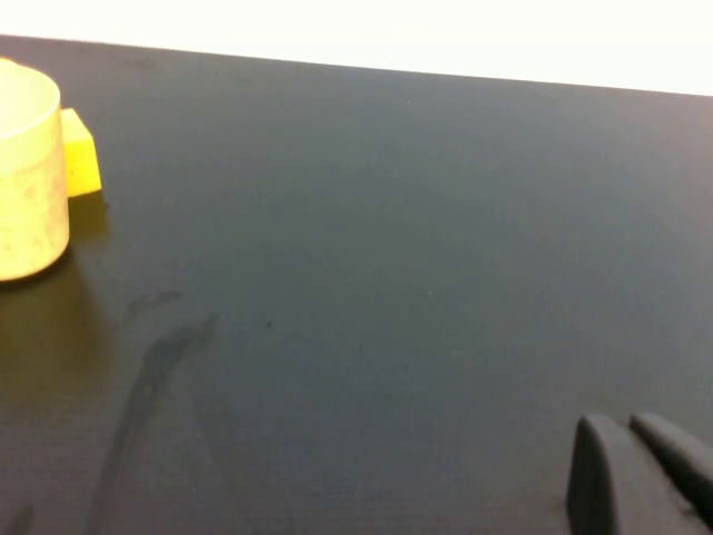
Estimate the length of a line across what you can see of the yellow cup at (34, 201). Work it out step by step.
True span ≈ 10.3 cm
Opposite edges: (34, 70), (34, 274)
Span in pixels = 274 - 70 = 204 px
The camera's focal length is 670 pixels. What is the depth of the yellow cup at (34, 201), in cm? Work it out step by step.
Depth = focal length * true span / span in pixels = 670 * 10.3 / 204 = 33.8 cm
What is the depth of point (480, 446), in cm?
29.5
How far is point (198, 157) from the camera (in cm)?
44.2
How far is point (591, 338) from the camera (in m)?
0.353
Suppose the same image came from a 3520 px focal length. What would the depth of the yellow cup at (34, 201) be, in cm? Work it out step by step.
Depth = focal length * true span / span in pixels = 3520 * 10.3 / 204 = 177.7 cm
